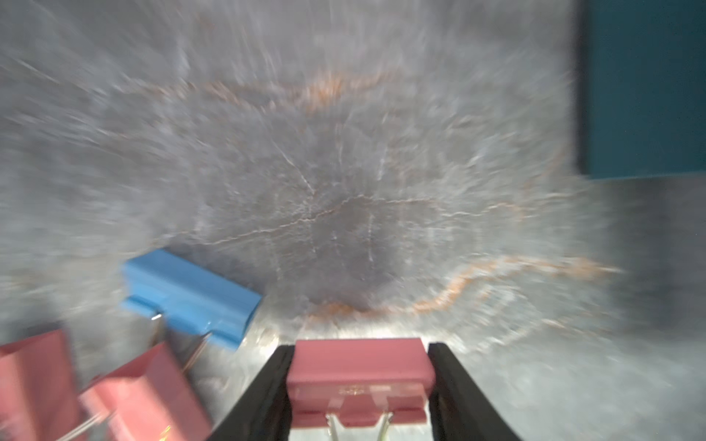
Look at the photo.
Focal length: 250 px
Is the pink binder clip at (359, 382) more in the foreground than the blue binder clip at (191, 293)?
yes

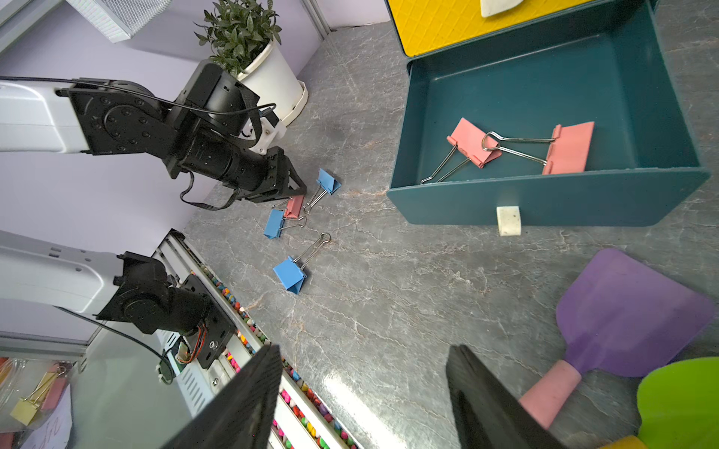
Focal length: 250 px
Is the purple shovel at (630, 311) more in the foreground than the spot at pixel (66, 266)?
yes

